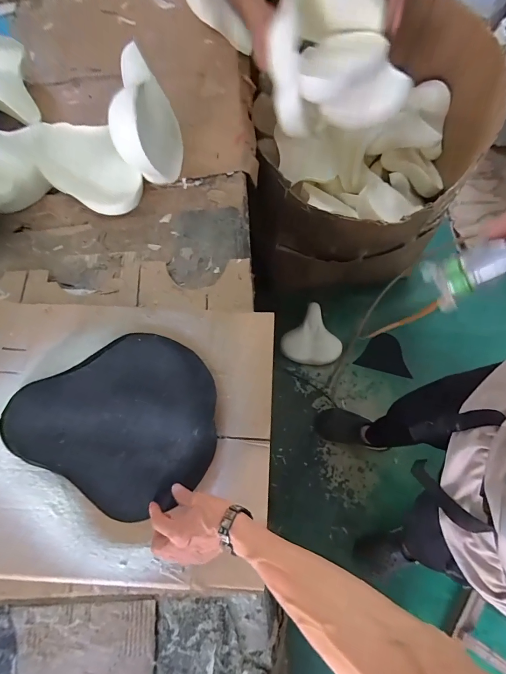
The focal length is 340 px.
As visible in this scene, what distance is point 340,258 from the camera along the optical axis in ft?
3.702

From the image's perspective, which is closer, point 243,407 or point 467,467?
point 467,467

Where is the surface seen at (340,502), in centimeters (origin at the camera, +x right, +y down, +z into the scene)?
(32.6, 61.6, 124.6)

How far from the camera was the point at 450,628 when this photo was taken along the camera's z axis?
103.8cm

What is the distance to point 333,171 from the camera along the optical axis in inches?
45.55

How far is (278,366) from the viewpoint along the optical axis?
1398 millimetres

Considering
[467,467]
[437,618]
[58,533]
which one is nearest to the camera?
[467,467]

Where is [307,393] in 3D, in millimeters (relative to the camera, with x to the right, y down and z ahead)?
(222, 230, 1372)

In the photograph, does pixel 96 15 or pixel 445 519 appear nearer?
pixel 445 519

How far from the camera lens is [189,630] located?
545mm

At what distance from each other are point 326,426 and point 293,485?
10.43 inches

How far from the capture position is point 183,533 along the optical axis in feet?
1.489

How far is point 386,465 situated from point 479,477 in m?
0.927

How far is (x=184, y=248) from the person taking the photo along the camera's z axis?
760mm

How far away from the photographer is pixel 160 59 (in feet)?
3.635

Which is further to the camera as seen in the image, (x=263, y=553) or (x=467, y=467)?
(x=467, y=467)

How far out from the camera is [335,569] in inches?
14.20

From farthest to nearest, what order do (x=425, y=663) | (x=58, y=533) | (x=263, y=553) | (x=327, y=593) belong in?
1. (x=58, y=533)
2. (x=263, y=553)
3. (x=327, y=593)
4. (x=425, y=663)

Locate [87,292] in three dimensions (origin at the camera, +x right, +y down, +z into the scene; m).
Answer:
(-0.355, -0.096, 0.720)

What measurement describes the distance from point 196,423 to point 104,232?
0.523 meters

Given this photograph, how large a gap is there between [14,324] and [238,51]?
0.999 meters

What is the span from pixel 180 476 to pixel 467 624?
113.7cm

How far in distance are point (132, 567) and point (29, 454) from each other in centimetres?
25.3
